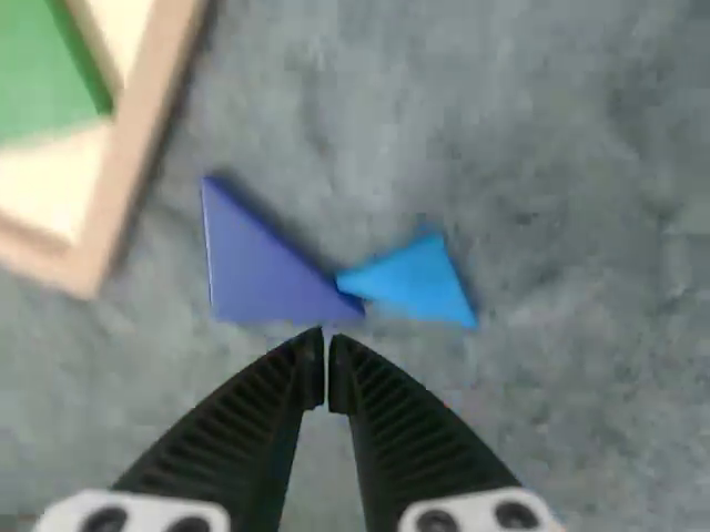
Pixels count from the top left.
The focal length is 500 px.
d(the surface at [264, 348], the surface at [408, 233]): 6 cm
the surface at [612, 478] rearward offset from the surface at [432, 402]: 9 cm
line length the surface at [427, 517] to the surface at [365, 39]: 11 cm
